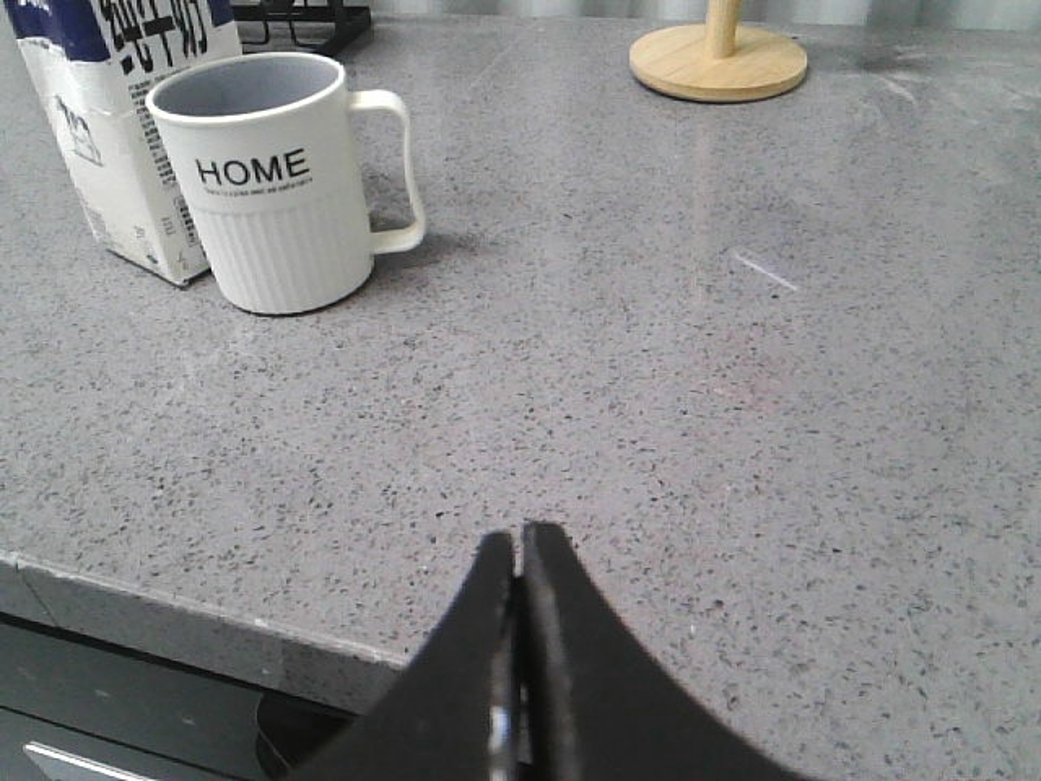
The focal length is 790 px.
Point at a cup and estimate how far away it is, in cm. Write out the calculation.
Pixel: (269, 179)
Endpoints: (256, 54), (349, 295)
Size in the image = √((349 − 256)² + (295 − 54)²) = 258 px
Physical size ≈ 11.3 cm
Distance = focal length × physical size ÷ size in the image = 790 × 11.3 ÷ 258 = 34.6 cm
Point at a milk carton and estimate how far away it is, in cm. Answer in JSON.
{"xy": [114, 145], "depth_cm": 34.1}
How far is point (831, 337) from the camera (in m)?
0.330
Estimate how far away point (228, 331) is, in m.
0.356
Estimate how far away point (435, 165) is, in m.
0.480
